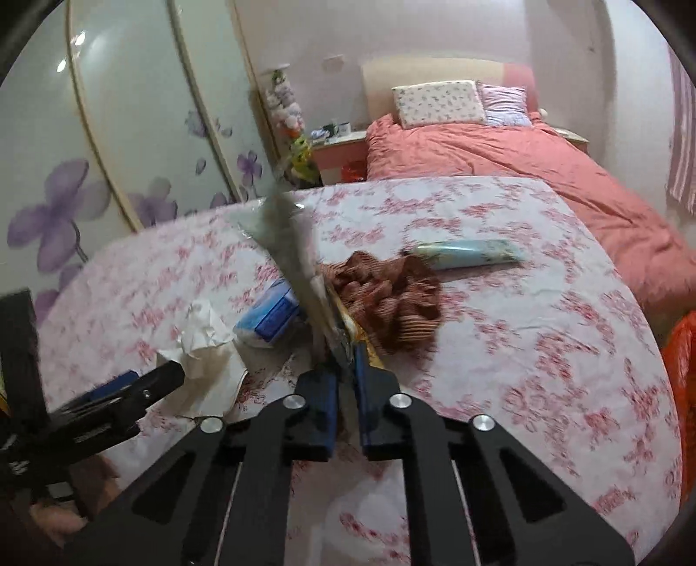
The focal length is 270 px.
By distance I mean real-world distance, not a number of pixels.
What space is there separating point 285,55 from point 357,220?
2.180 meters

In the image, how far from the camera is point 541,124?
1404 mm

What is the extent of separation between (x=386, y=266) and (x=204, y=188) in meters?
1.450

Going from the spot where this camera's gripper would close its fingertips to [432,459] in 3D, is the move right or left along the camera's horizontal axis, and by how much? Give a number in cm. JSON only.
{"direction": "right", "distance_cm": 2.0}

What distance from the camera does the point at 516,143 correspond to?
3.986 ft

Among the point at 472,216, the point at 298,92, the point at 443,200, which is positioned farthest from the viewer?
the point at 298,92

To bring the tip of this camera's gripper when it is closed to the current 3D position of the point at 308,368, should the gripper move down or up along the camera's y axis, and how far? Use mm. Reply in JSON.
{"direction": "down", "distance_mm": 22}

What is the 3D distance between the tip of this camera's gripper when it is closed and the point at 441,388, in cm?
6.7

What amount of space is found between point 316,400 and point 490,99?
7.445ft

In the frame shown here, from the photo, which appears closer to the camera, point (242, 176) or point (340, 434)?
point (340, 434)

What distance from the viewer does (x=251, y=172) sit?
1722 mm

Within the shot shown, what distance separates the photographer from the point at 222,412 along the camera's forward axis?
0.515 feet

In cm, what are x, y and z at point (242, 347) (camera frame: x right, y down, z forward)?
(-8.6, 5.3, 20.4)

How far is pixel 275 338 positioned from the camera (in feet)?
0.580

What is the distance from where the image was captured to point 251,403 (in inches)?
6.52

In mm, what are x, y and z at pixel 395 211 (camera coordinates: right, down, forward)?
(57, -86, 312)

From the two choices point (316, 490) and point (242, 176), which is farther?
point (242, 176)

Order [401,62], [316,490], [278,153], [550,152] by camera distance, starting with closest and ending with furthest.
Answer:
[316,490]
[550,152]
[401,62]
[278,153]

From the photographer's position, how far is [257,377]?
18.1 cm

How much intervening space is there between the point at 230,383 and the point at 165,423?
2.98 inches

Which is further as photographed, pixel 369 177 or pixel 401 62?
pixel 401 62

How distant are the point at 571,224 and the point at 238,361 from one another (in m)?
0.379

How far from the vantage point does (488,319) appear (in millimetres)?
178

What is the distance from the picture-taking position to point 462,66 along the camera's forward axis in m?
1.413

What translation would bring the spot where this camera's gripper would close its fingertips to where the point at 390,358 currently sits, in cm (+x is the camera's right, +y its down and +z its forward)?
(2.7, 1.4, 4.5)

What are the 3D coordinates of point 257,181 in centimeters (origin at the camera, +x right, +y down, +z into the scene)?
(-67.0, -75.7, 181.9)

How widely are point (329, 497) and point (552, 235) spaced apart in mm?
313
